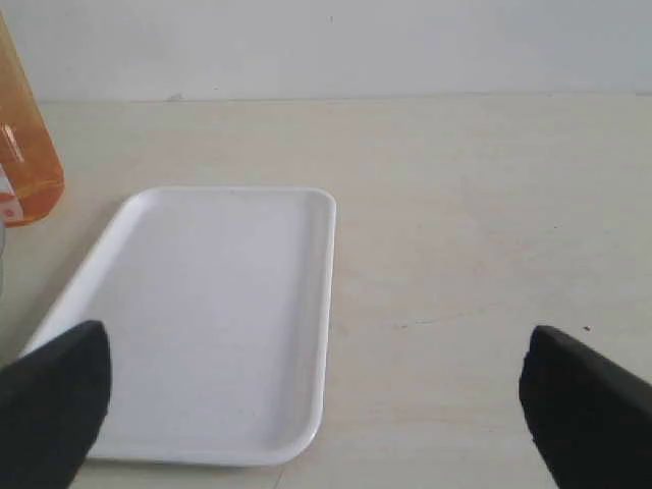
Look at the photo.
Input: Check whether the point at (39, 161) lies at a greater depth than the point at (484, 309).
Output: Yes.
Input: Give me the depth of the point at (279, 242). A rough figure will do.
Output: Approx. 422 mm.
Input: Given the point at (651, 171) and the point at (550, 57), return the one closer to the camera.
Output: The point at (651, 171).
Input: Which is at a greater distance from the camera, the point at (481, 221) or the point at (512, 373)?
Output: The point at (481, 221).
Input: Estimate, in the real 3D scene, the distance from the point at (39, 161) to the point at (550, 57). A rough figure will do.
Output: Approx. 566 mm.
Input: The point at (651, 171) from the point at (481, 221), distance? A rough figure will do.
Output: Approx. 190 mm.
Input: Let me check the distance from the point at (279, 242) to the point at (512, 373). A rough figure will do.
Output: Approx. 204 mm.
